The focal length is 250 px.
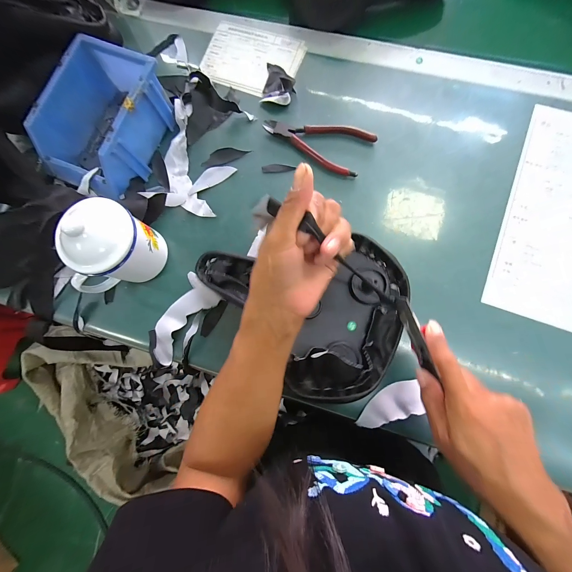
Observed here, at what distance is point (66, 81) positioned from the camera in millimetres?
331

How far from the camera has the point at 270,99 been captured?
1.201ft

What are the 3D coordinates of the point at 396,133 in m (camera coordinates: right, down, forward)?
(0.160, -0.220, 0.357)

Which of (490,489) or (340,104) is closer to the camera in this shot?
(490,489)

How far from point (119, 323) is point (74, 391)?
538mm

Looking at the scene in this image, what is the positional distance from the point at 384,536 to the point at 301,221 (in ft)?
0.712

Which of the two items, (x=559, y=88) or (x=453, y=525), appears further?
(x=559, y=88)

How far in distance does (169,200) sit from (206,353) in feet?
0.734

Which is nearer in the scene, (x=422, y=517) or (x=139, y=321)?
(x=422, y=517)

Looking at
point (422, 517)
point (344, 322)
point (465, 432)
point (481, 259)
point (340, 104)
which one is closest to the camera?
point (422, 517)

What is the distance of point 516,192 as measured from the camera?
0.334 metres

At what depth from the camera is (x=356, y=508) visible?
0.551 ft

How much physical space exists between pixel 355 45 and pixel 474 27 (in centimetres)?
33.6

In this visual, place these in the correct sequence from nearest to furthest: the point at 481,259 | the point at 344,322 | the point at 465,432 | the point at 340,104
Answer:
the point at 465,432
the point at 344,322
the point at 481,259
the point at 340,104

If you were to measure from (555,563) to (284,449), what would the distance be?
0.278 m

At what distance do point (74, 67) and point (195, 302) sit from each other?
1.167ft

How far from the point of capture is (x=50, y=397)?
2.316 feet

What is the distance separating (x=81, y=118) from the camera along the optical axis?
35.9 cm

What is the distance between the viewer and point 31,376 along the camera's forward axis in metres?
0.661

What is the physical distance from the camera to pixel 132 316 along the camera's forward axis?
1.131 ft

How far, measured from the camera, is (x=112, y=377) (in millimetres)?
728

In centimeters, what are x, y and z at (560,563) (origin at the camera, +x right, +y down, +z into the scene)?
(19.2, 19.4, 17.2)

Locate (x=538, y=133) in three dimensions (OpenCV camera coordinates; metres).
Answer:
(0.349, -0.211, 0.341)
